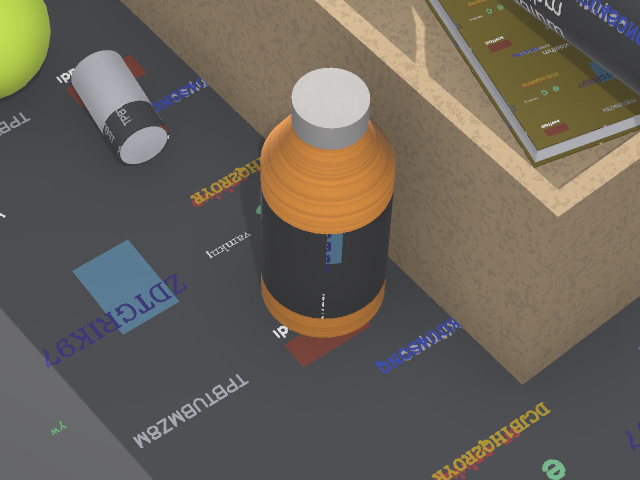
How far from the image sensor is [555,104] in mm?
863

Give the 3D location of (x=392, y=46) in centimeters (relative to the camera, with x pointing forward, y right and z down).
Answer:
(74.4, 2.9, -7.6)

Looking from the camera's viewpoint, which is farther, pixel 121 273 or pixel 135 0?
pixel 135 0

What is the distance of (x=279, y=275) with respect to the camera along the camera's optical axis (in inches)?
30.77

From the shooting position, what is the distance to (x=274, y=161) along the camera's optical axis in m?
0.739

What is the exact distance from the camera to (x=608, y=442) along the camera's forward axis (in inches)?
30.70

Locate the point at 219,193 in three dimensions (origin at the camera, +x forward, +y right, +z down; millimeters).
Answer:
(850, -45, -21)

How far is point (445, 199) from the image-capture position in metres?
0.760

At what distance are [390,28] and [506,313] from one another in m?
0.193

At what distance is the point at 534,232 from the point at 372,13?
22.8 cm

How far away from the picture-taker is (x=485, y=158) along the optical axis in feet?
2.351

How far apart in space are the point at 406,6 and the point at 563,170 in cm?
12.1

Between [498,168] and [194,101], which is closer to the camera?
[498,168]

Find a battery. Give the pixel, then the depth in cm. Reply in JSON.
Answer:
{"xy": [120, 107], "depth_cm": 84.5}

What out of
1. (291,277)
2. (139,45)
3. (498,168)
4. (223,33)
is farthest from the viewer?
(139,45)

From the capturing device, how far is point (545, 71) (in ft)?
2.869

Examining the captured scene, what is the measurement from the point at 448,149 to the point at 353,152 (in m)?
0.039

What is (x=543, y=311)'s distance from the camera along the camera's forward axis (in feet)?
2.471
